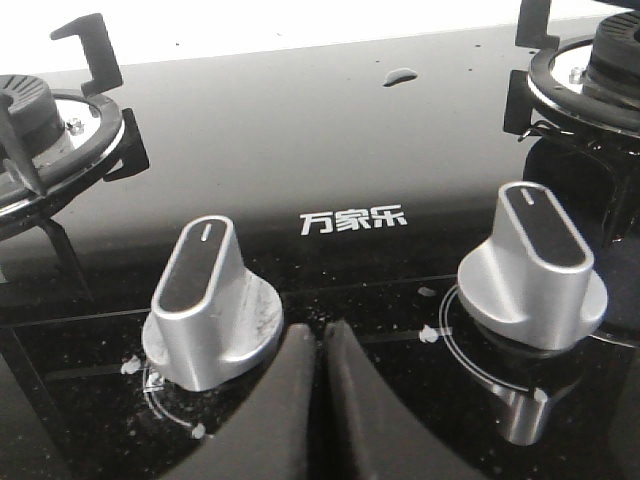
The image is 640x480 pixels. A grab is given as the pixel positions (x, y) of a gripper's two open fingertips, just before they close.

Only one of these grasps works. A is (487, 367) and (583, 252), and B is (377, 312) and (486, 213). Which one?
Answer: A

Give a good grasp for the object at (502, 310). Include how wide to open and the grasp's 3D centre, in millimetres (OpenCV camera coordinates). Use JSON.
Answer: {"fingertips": [[463, 231], [627, 382]], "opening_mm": 77, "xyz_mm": [70, 24, 165]}

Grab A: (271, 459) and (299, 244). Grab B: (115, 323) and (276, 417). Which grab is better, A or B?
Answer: B

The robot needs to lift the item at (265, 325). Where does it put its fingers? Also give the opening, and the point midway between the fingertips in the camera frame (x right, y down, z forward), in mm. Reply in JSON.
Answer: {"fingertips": [[145, 309], [294, 379]], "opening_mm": 63, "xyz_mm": [-34, 39, 159]}

